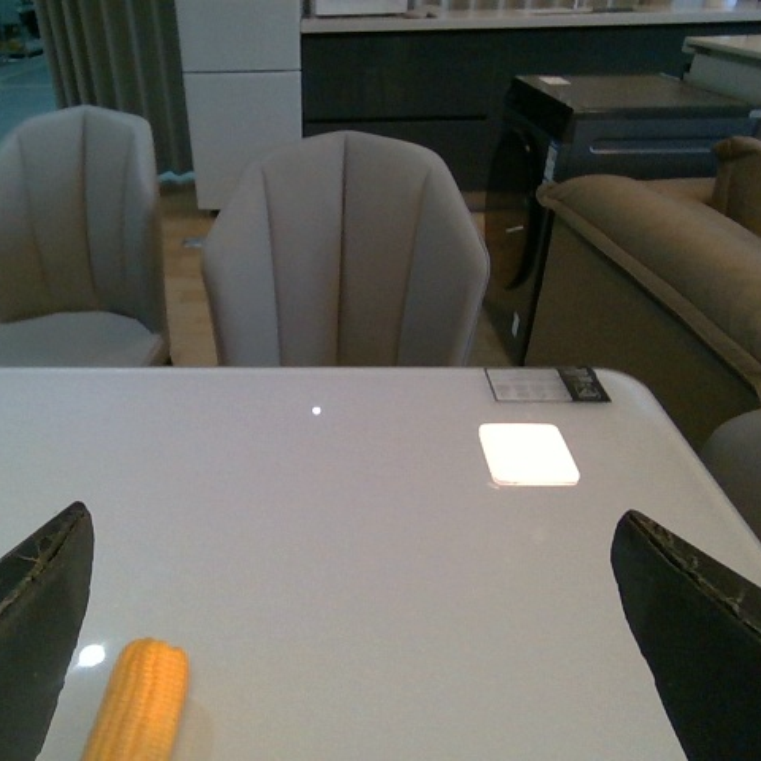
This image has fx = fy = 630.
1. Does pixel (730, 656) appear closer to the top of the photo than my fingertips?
no
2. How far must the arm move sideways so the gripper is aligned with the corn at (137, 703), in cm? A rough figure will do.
left by 11 centimetres
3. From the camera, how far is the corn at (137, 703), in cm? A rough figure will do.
38 centimetres
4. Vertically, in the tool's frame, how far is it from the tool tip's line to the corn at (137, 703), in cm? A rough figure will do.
down by 28 centimetres
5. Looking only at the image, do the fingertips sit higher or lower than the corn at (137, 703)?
higher
